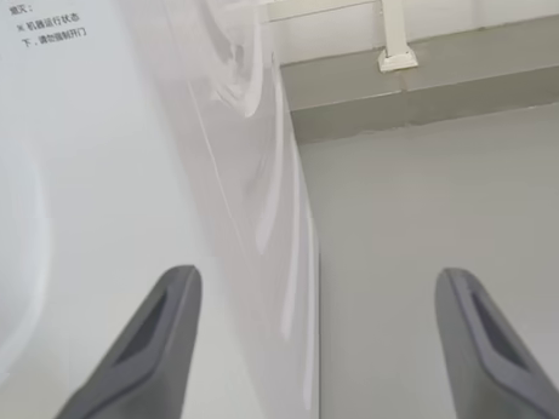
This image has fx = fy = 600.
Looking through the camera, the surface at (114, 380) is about 8.2 cm away.
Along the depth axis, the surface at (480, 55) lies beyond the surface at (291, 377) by 66.1 cm.
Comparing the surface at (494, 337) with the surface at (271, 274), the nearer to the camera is the surface at (494, 337).
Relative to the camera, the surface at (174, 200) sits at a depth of 30.6 cm.
